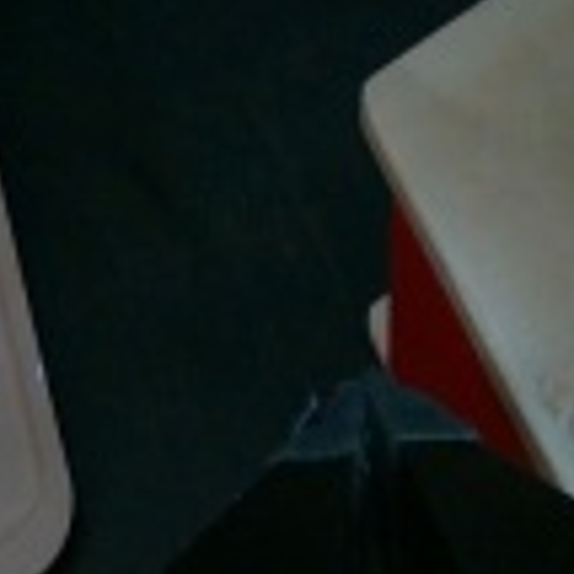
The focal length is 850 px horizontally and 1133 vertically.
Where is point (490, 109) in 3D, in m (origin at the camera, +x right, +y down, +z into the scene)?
(0.041, -0.027, 0.168)

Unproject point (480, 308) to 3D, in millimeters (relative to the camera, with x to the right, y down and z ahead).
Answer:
(36, 3, 155)

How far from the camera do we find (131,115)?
326 mm

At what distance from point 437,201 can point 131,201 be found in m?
0.174

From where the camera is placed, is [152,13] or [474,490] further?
[152,13]

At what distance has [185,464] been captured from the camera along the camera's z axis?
0.280 meters

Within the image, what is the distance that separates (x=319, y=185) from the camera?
0.307 metres

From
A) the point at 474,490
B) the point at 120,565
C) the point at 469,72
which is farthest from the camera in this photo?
the point at 120,565

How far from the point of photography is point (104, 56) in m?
0.336

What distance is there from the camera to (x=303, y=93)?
320 mm

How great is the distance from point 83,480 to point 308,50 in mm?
145

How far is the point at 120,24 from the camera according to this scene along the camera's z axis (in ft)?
1.117

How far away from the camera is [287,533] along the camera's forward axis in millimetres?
92

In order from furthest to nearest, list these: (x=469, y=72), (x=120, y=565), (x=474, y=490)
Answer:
(x=120, y=565), (x=469, y=72), (x=474, y=490)

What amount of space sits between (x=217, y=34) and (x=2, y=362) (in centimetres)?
12.3

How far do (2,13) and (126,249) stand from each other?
101mm

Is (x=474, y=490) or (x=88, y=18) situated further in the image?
(x=88, y=18)

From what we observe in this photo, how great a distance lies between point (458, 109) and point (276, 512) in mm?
92

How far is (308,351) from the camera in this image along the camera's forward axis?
287 millimetres

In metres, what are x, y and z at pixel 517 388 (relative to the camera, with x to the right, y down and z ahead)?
(0.041, 0.014, 0.149)

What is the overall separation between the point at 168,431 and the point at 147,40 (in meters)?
0.122

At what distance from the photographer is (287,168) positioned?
12.24 inches
